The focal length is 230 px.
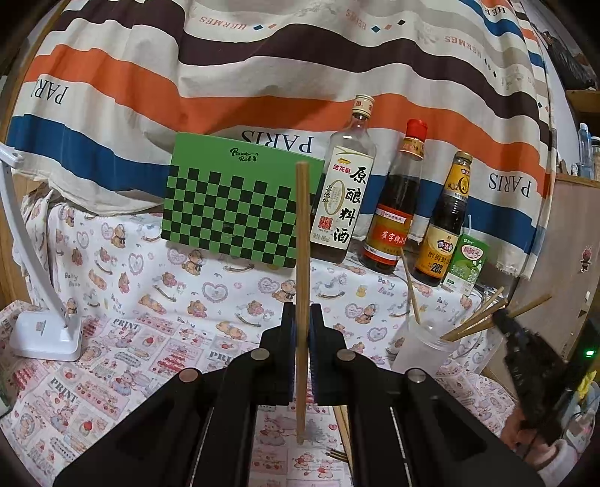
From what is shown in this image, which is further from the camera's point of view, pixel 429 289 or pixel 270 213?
pixel 429 289

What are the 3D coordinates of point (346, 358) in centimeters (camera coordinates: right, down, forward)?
(1.6, 3.7, 7.2)

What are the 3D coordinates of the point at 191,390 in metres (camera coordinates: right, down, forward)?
(-0.032, 0.042, 0.054)

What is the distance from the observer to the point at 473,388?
0.277 m

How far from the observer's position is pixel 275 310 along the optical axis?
0.317 m

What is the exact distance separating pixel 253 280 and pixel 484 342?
56.4 centimetres

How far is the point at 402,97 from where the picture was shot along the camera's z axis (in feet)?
0.933

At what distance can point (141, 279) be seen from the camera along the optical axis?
27.5cm

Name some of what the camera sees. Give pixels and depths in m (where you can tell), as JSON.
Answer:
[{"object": "green checkered box", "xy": [240, 214], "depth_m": 0.247}, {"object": "translucent plastic cup", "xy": [420, 348], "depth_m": 0.280}, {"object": "wooden chopstick", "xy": [302, 232]}, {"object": "green drink carton", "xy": [467, 264], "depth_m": 0.349}]

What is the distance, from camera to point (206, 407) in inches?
2.26

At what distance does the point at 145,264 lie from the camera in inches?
10.64

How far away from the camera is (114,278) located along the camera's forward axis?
0.275 meters

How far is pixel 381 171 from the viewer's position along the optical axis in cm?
32.5

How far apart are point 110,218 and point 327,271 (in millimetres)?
329

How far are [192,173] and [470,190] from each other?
0.467 meters

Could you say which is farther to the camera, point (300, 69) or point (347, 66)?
point (347, 66)

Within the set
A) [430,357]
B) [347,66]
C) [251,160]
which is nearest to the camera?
[251,160]

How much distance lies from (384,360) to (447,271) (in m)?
0.209
